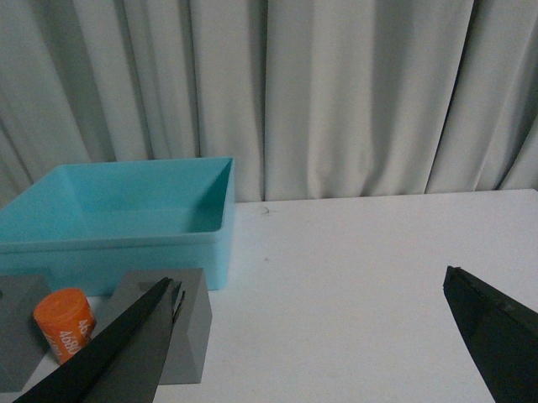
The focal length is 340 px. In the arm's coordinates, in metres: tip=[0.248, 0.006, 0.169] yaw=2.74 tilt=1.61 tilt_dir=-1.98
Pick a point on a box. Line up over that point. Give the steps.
Box: at (23, 343)
Spot straight below the gripper: below the picture
Error right in the picture ≈ -0.273 m
Error up in the picture ≈ 0.162 m
Picture right, in the arm's axes = (cos(yaw), sin(yaw)) = (cos(2.74), sin(2.74)) = (-0.920, 0.391)
Picture up, in the arm's axes = (-sin(yaw), cos(yaw)) = (-0.391, -0.920)
Move = error right × picture right + error up × picture up = -0.273 × (-0.920, 0.391) + 0.162 × (-0.391, -0.920) = (0.188, -0.256) m
New position = tip + move = (0.248, 0.006) + (0.188, -0.256) = (0.436, -0.250) m
Length of the move = √(0.188² + (-0.256)²) = 0.318 m
Lined up to begin with (within 0.02 m)? 0.318 ≥ 0.02, so no
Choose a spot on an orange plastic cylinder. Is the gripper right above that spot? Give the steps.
Orange plastic cylinder: at (64, 318)
Spot straight below the gripper: below the picture
Error right in the picture ≈ -0.213 m
Error up in the picture ≈ 0.157 m
Picture right, in the arm's axes = (cos(yaw), sin(yaw)) = (cos(2.74), sin(2.74)) = (-0.920, 0.391)
Picture up, in the arm's axes = (-sin(yaw), cos(yaw)) = (-0.391, -0.920)
Move = error right × picture right + error up × picture up = -0.213 × (-0.920, 0.391) + 0.157 × (-0.391, -0.920) = (0.135, -0.228) m
New position = tip + move = (0.248, 0.006) + (0.135, -0.228) = (0.383, -0.222) m
Length of the move = √(0.135² + (-0.228)²) = 0.265 m
Lined up (within 0.02 m)? 0.265 ≥ 0.02, so no
